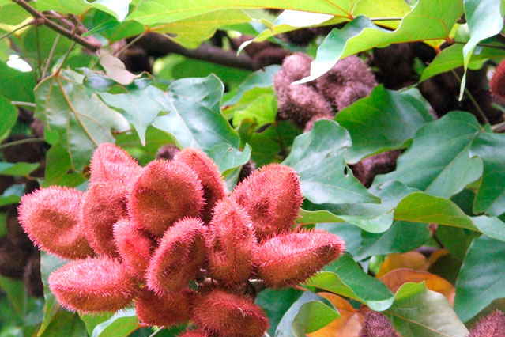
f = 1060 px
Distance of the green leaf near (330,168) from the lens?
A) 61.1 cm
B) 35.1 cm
A)

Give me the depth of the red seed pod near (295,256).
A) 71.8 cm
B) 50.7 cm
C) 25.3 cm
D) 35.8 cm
B)

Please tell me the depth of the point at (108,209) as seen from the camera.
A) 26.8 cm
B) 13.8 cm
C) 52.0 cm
C)

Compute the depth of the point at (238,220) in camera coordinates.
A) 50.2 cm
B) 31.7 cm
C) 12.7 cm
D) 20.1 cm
A)

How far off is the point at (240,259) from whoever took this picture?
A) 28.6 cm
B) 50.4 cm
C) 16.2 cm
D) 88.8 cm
B)

